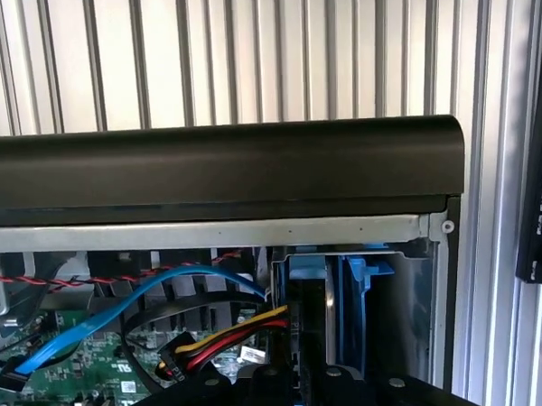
Question: Camera-wise, point <350, 32> or point <156, 152>, which is closer?
1. point <156, 152>
2. point <350, 32>
Answer: 1

Question: Give the depth of point <419, 339> relative to the camera.
1. 38.3 cm
2. 7.9 cm
3. 17.4 cm
Answer: 3

Question: what depth is point <164, 209> at
1. 88.0 cm
2. 14.2 cm
3. 26.1 cm
4. 47.9 cm
Answer: 2

Question: Would you say point <358, 210> or point <452, 96> is farther from the camera?
1. point <452, 96>
2. point <358, 210>
Answer: 1

Question: Any idea how far point <452, 96> is from point <419, 339>?
1. 21.1 cm
2. 44.5 cm
3. 10.0 cm
Answer: 1

